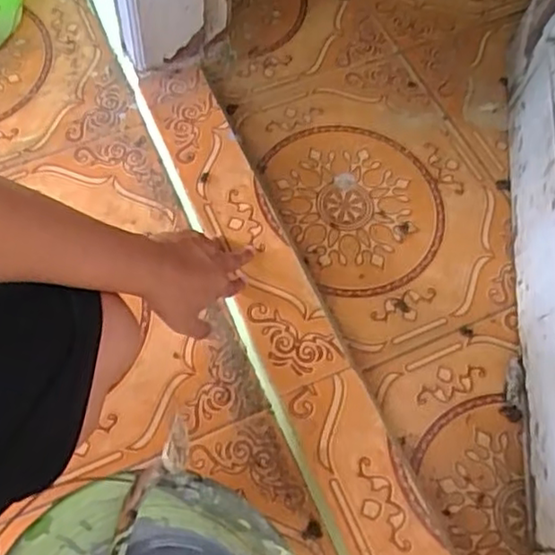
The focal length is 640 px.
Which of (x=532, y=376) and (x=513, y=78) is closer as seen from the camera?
(x=532, y=376)

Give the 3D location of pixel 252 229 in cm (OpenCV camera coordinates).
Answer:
(-3.0, -5.6, 74.3)

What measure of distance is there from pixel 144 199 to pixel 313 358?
11.23 inches

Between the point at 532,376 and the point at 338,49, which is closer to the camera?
the point at 532,376

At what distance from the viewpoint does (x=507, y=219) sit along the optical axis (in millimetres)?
850

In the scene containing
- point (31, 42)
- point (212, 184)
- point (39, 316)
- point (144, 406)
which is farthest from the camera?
point (31, 42)

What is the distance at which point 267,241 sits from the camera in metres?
0.74

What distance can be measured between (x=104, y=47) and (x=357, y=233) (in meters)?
0.44

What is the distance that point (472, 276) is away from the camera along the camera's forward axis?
2.662 ft

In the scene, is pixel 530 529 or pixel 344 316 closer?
pixel 530 529

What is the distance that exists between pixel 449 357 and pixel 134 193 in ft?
1.39

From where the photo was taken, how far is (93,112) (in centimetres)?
82.2

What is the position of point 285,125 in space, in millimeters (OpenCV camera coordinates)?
(11, -210, 870)

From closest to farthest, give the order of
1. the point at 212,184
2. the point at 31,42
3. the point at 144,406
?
the point at 144,406, the point at 212,184, the point at 31,42

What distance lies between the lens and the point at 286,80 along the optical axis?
0.91 meters

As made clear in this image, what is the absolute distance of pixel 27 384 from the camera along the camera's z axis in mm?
492

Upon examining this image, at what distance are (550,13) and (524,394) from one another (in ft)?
1.53

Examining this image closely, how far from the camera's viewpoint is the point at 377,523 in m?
0.63

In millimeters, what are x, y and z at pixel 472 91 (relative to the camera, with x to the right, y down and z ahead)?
(272, -262, 905)

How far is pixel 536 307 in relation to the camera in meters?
0.73

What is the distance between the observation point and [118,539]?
51.1cm

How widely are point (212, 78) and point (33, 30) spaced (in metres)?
0.27

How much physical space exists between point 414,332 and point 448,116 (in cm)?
32.2
